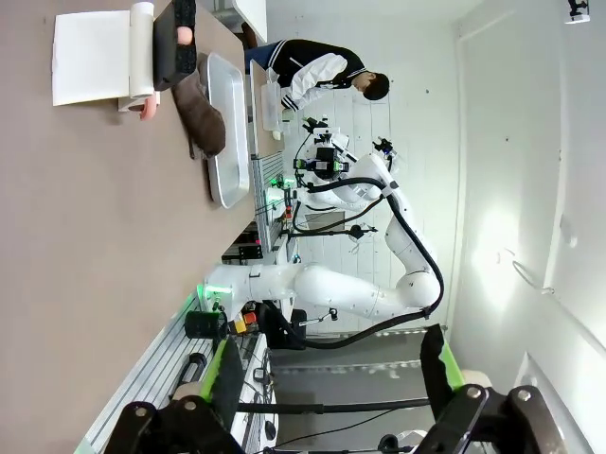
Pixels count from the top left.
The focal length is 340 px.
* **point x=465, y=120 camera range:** 11.1 ft.
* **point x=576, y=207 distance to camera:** 5.4 ft.
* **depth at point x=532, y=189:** 7.1 ft.
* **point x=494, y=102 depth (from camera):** 8.6 ft.
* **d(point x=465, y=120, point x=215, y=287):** 11.3 ft.
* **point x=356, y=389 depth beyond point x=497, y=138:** 2.3 ft.
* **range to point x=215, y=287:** 3.3 ft.
